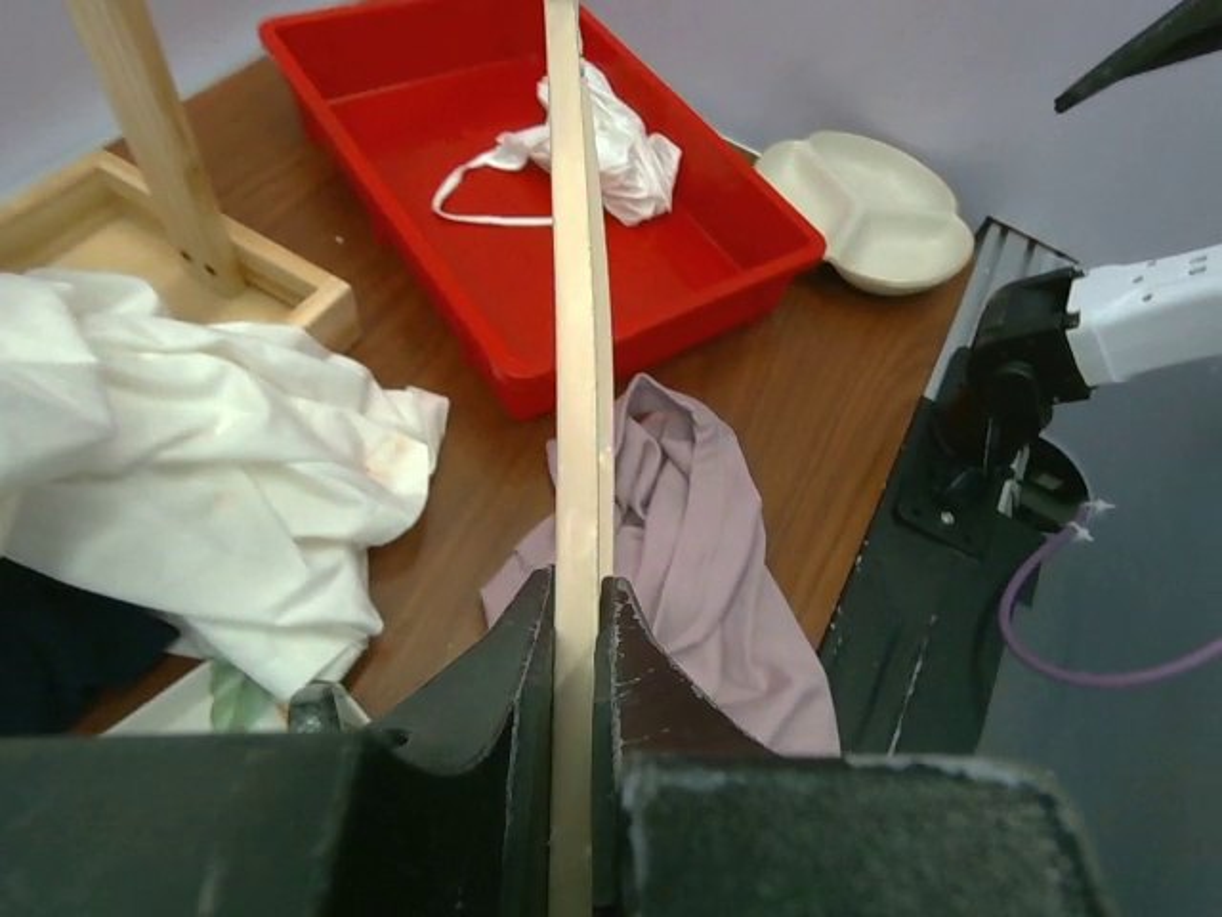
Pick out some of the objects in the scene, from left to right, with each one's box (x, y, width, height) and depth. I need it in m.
white cloth: [0, 271, 449, 428]; 0.412 m
black cloth: [0, 558, 178, 178]; 0.364 m
wooden box: [0, 151, 359, 201]; 0.557 m
red plastic tray: [260, 0, 565, 418]; 0.712 m
white cloth: [432, 61, 250, 166]; 0.637 m
mauve cloth: [481, 374, 359, 383]; 0.458 m
white divided plate: [756, 132, 218, 164]; 0.688 m

